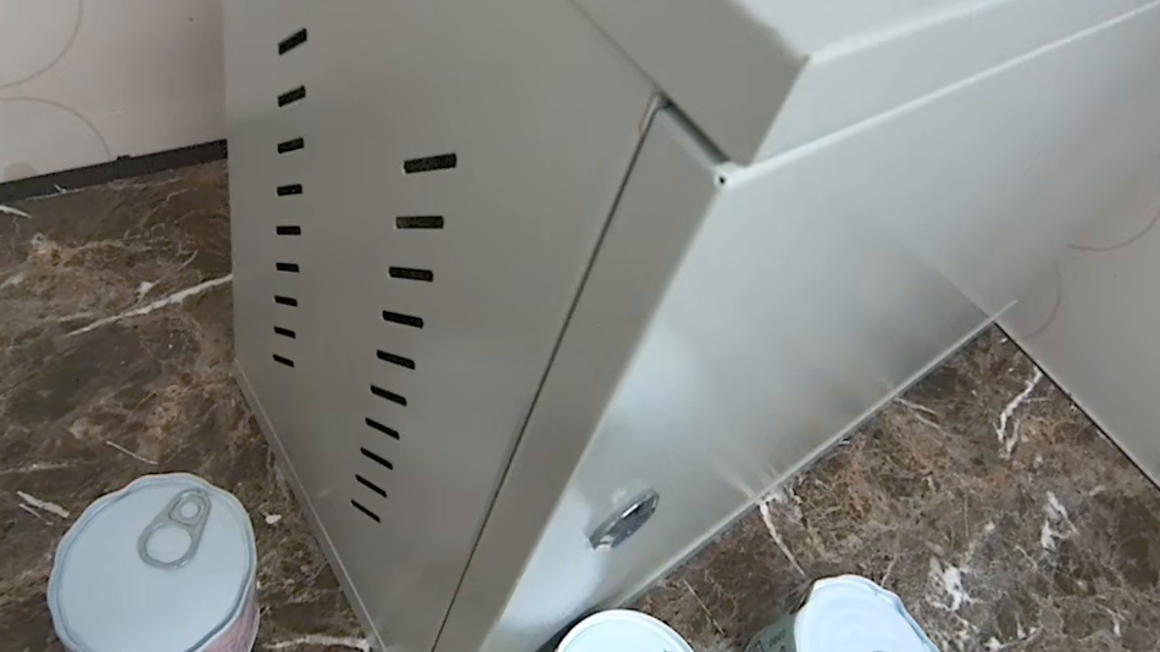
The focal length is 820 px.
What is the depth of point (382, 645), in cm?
36.6
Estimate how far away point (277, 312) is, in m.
0.351
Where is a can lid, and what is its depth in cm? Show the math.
Pixel: (155, 559)
Endpoints: (110, 495), (193, 650)
Size in the image = √((193 - 110)² + (650 - 495)²) = 176 px
True size ≈ 6.9 cm
Depth = focal length × true size / size in the image = 820 × 6.9 / 176 = 32.1 cm
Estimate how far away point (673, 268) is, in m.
0.142
